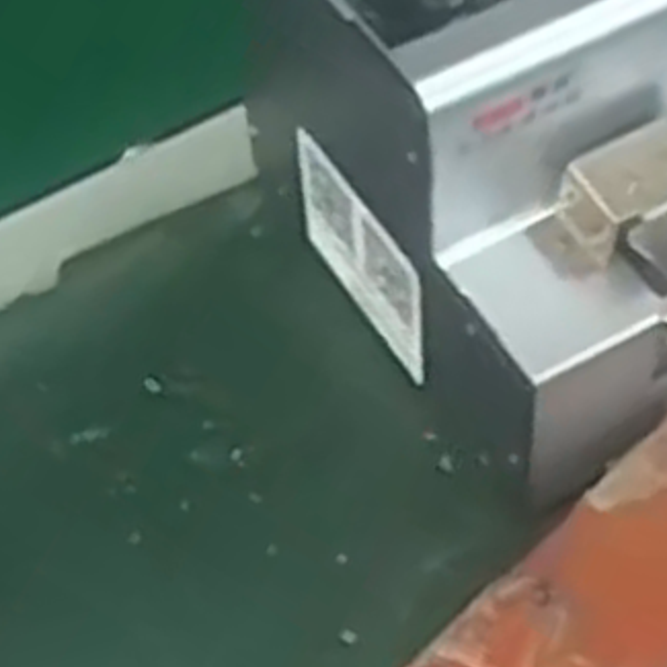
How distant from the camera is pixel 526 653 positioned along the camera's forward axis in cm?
43.4

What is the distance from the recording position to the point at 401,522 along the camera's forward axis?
1.691 ft

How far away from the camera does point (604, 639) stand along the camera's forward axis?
434mm

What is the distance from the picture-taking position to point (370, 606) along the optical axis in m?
0.50

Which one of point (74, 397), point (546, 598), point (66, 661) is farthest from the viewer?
point (74, 397)

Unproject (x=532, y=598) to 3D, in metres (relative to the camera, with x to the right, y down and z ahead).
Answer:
(0.057, 0.075, 0.444)

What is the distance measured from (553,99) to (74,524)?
0.21 meters

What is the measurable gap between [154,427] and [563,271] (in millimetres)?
156

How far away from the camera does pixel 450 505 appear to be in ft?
1.69

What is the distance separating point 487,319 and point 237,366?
122 mm

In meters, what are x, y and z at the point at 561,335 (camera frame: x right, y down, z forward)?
(0.067, 0.001, 0.454)

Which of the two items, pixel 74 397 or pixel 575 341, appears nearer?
pixel 575 341

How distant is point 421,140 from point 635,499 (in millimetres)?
125

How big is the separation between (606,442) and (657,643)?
7.2 cm

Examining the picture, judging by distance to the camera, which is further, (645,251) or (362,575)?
(362,575)

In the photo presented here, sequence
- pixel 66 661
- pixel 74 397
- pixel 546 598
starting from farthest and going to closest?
pixel 74 397 → pixel 66 661 → pixel 546 598

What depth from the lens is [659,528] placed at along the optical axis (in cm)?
45.3

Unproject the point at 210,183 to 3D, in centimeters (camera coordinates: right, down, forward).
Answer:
(-4.7, -5.8, 60.3)

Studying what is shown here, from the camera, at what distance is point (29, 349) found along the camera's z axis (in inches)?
21.77

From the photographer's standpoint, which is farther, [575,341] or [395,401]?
[395,401]

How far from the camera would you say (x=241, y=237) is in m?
0.58

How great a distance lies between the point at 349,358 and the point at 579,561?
0.13m

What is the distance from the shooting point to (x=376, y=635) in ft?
1.60
